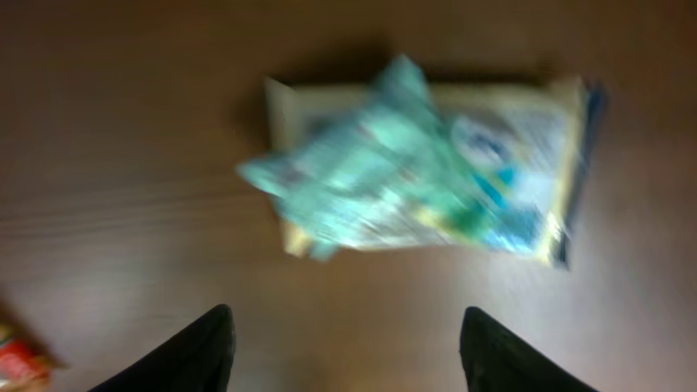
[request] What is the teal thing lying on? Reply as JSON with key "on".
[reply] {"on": "a flat, pale rectangular item"}
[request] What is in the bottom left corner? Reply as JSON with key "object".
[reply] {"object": "part of a blurry red and orange object"}
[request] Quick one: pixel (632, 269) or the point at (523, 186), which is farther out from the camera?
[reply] Pixel (632, 269) is the farther one.
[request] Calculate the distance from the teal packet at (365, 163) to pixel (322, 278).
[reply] 15.3 centimeters or so.
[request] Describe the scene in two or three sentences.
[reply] A blurry view looks down on a brown surface, with two black gripper fingers at the bottom edge. A shiny teal item that looks like a packet lies across a flat, pale rectangular item with blue and yellow on it. Part of a red and orange object shows in the lower left corner.
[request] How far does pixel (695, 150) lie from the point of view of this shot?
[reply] That's 26.8 centimeters.
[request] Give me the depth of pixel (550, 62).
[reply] Its depth is about 25.1 centimeters.
